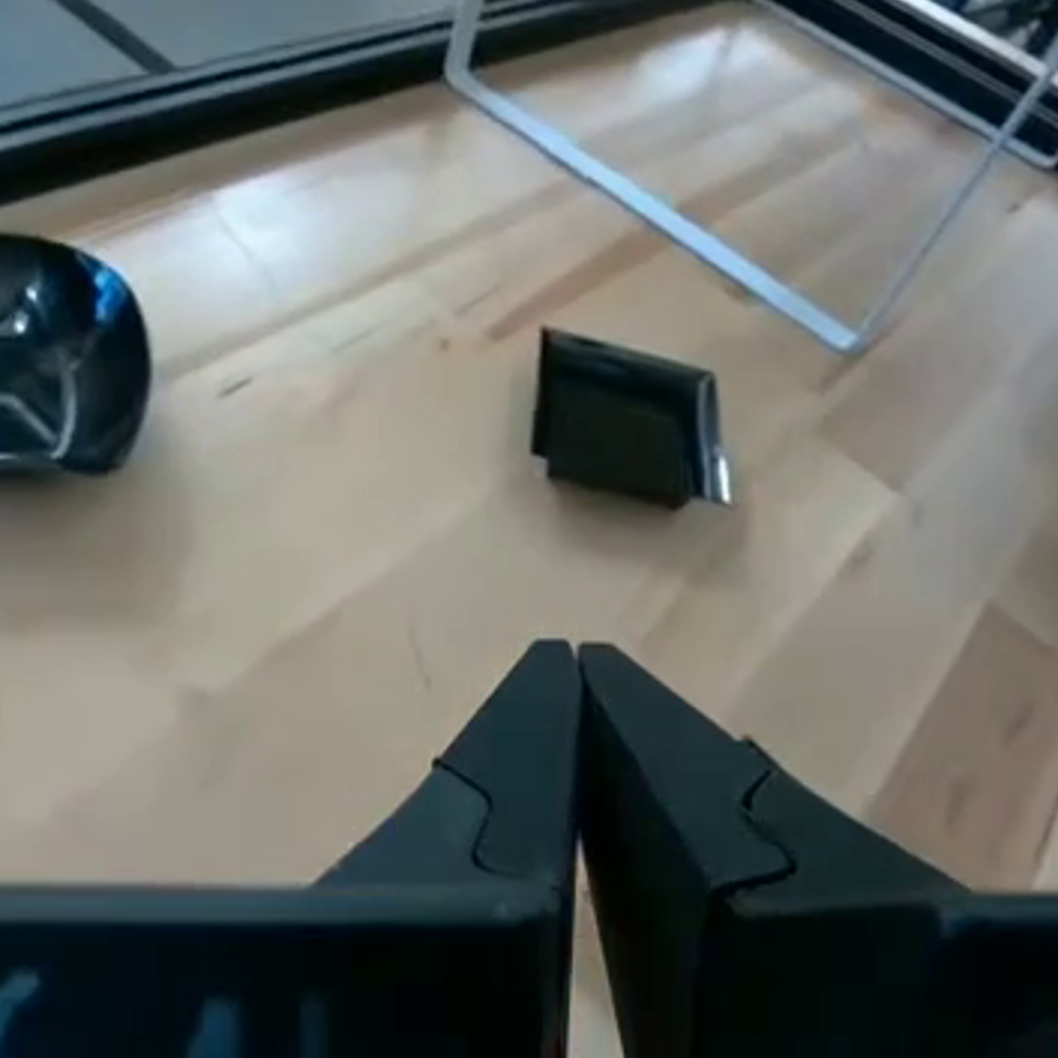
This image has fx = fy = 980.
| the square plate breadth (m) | 0.061 |
